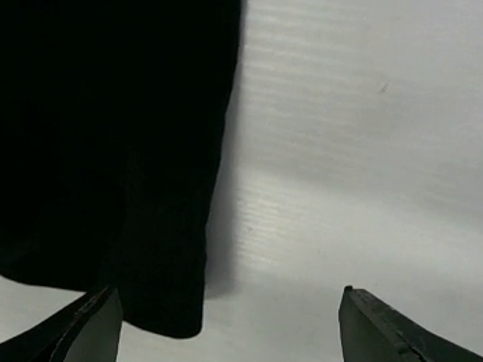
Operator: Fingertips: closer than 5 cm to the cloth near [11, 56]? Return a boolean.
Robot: False
